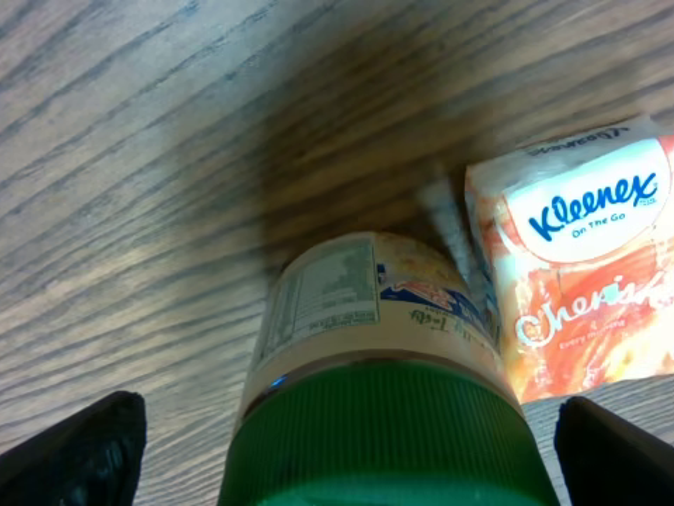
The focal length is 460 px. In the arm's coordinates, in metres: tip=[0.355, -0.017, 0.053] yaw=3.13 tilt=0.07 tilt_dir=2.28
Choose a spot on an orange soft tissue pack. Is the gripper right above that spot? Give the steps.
Orange soft tissue pack: pixel (584, 201)
Going straight down, the gripper lands at: (346, 274)
Error right in the image ≈ 0.059 m
Error up in the image ≈ 0.034 m
Image right, in the arm's axes = (cos(yaw), sin(yaw)) = (cos(3.13), sin(3.13)) = (-1.000, 0.012)
Image up, in the arm's axes = (-sin(yaw), cos(yaw)) = (-0.012, -1.000)
Move = error right · image right + error up · image up = 0.059 · (-1.000, 0.012) + 0.034 · (-0.012, -1.000) = (-0.059, -0.033) m
Goal = tip + move = (0.355, -0.017) + (-0.059, -0.033) = (0.296, -0.050) m
Length of the move = √((-0.059)² + (-0.033)²) = 0.068 m
Lined up (within 0.02 m)? 0.068 ≥ 0.02, so no
